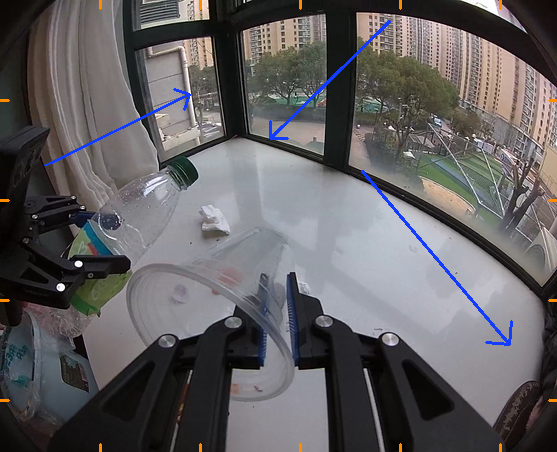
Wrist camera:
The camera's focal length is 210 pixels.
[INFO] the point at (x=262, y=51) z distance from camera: 544 millimeters
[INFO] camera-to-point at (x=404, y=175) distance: 477 millimeters
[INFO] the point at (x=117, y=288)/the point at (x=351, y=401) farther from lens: The point at (x=117, y=288)
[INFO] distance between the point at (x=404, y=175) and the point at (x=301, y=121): 368 millimeters
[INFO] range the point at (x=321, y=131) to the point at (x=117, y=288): 645 millimeters
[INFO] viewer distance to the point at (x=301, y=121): 632 millimeters
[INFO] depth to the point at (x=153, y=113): 592 millimeters
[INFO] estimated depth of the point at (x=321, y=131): 601 millimeters
